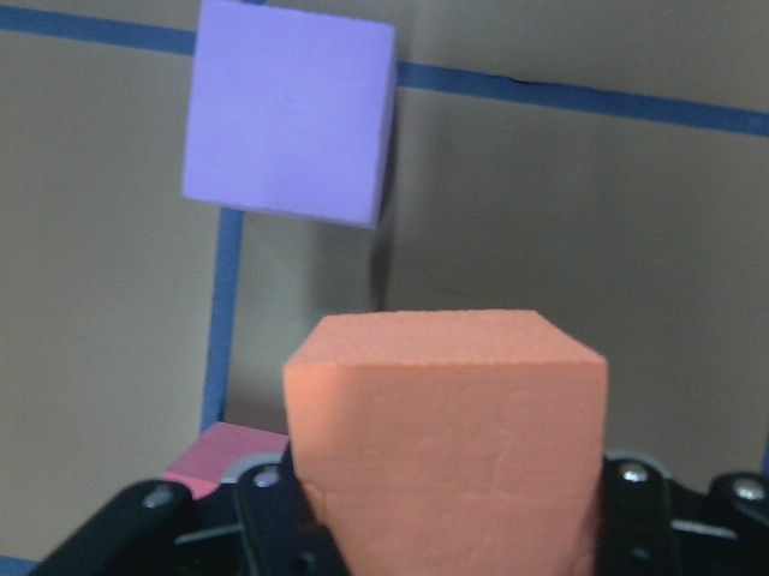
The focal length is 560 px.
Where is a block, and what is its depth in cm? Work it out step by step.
Location: (447, 429)
Endpoints: (292, 442), (602, 442)
Apparent size = 602 - 292 = 310 px
Physical size ≈ 5.7 cm
Depth = focal length · physical size / apparent size = 560 · 5.7 / 310 = 10.3 cm
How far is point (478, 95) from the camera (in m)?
0.232
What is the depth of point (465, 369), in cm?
10.0
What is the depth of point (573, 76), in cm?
23.1
